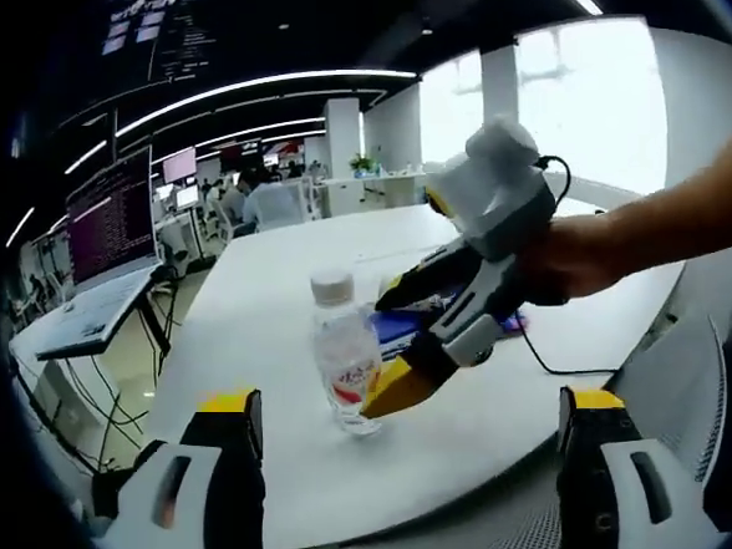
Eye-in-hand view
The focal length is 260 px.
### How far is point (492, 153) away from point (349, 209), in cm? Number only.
340.5

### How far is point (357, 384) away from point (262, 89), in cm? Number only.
555.9

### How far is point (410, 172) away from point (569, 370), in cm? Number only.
361.8

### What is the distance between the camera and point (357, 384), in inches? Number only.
8.1

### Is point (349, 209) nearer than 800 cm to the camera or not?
yes

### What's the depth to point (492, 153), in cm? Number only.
12.0

